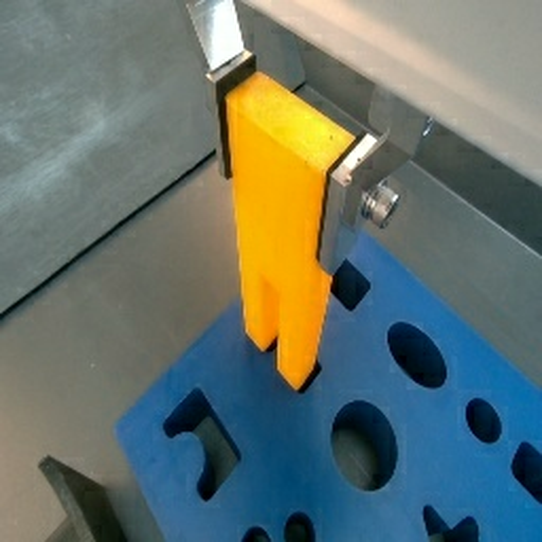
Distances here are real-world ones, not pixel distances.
Straight-line distance, point (437,481) to point (507,119)? Use a full sentence.
The straight-line distance between point (437,481) and point (507,119) is 190 millimeters.
What's the depth to point (413,136)? Use a full sentence.
The range from the camera to point (413,136) is 89 millimeters.
does the camera sit more than 160 millimeters from point (528,217)
Return a boolean.
true
Can you tell how far point (430,327) is from the camera? Use a full sentence.
The picture puts point (430,327) at a depth of 246 millimeters.
Depth reading at point (507,119)? Use a full sentence.
Point (507,119) appears at a camera distance of 65 millimeters.
For this image, determine the depth of point (437,481). Use a full sentence.
The camera sees point (437,481) at a depth of 200 millimeters.
How far off is point (344,367) from point (528,217)? Use a full sentence.
Point (344,367) lies at a distance from point (528,217) of about 247 millimeters.
